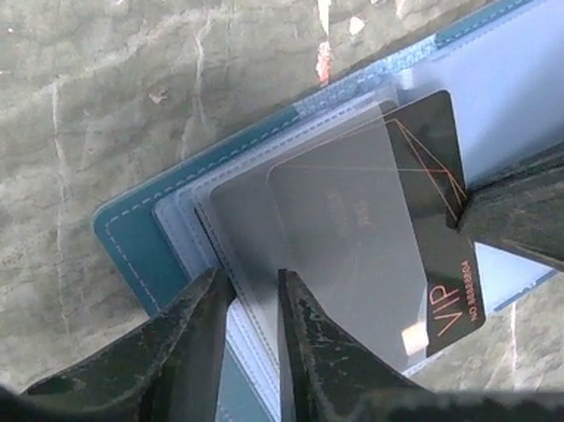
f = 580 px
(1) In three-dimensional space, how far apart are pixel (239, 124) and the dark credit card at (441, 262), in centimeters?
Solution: 7.6 cm
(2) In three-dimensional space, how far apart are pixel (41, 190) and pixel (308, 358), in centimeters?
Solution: 7.7 cm
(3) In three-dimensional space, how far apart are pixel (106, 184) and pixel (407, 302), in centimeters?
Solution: 9.6 cm
